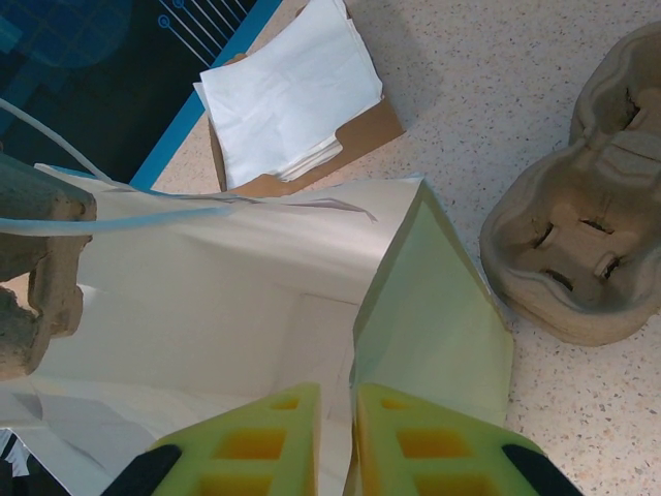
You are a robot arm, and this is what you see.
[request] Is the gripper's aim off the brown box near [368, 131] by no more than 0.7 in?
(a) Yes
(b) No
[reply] b
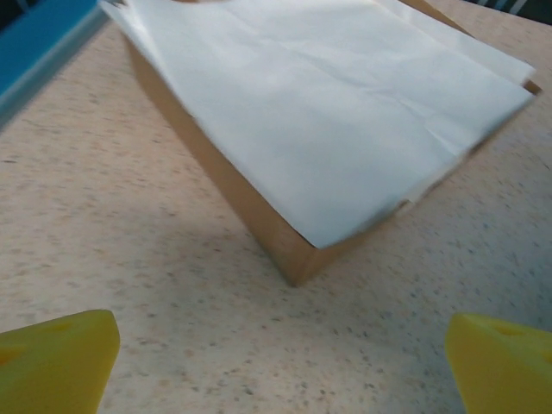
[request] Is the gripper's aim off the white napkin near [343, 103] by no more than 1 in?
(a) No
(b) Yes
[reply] a
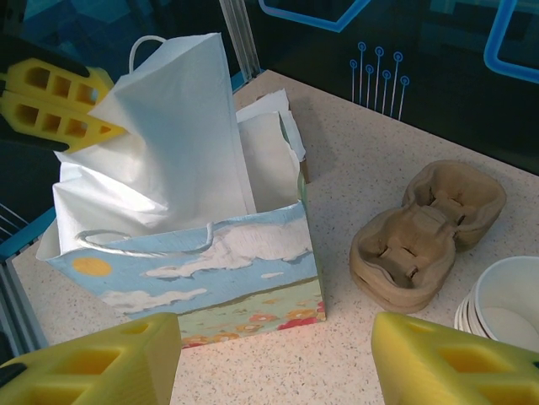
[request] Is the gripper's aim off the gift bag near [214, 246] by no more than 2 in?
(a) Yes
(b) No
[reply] b
